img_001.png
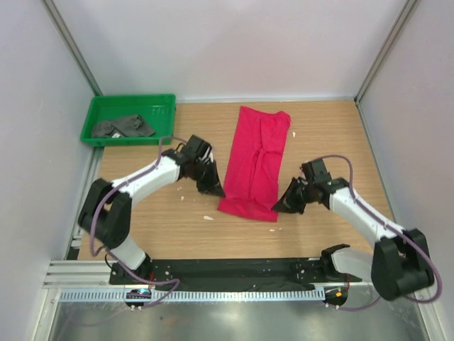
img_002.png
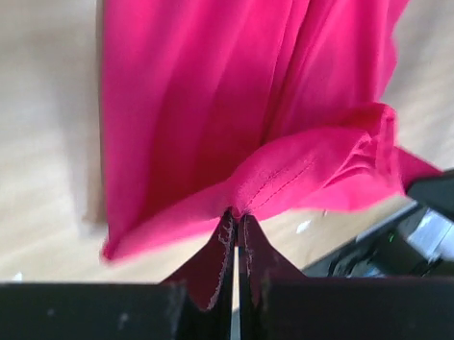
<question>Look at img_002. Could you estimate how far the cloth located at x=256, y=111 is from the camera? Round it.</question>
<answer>23 centimetres or so.</answer>
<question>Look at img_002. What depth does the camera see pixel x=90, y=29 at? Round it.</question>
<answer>Somewhere near 16 centimetres.</answer>
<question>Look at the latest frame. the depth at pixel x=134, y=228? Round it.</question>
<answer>Close to 22 centimetres.</answer>
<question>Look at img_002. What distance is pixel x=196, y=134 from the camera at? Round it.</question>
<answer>22 centimetres, roughly.</answer>
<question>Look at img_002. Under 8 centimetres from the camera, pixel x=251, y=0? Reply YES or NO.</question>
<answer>NO</answer>
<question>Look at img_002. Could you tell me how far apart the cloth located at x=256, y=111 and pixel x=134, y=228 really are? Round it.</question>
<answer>Looks like 10 centimetres.</answer>
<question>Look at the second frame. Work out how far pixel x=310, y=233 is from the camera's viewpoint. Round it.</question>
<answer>Pixel x=310, y=233 sits about 40 centimetres away.</answer>
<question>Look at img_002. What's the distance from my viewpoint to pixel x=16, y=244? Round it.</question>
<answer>Looks like 20 centimetres.</answer>
